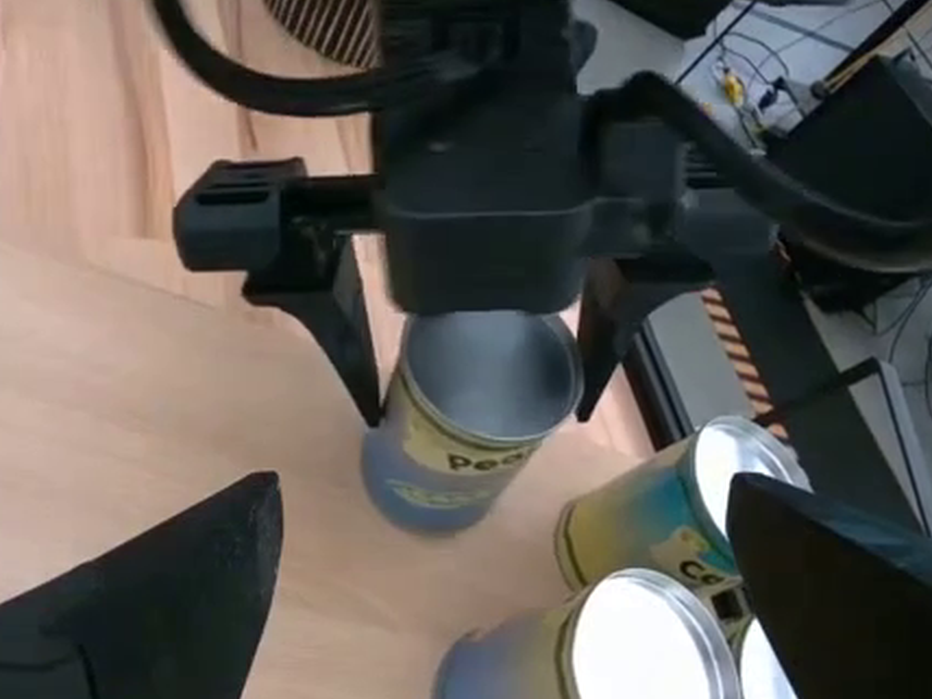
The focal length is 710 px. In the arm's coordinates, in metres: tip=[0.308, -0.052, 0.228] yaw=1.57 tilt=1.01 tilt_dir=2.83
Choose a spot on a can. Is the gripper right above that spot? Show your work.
Can: pixel (467, 425)
Spot straight below the gripper: (242, 695)
Gap right in the picture ≈ 0.044 m
Gap up in the picture ≈ 0.074 m
Picture right, in the arm's axes = (cos(yaw), sin(yaw)) = (cos(1.57), sin(1.57)) = (0.001, 1.000)
Picture up, in the arm's axes = (-sin(yaw), cos(yaw)) = (-1.000, 0.001)
Move = gap right · picture right + gap up · picture up = 0.044 · (0.001, 1.000) + 0.074 · (-1.000, 0.001) = (-0.074, 0.044) m
New position = tip + move = (0.308, -0.052) + (-0.074, 0.044) = (0.234, -0.008) m
Length of the move = √((-0.074)² + 0.044²) = 0.086 m
Lined up (within 0.02 m)? 0.086 ≥ 0.02, so no
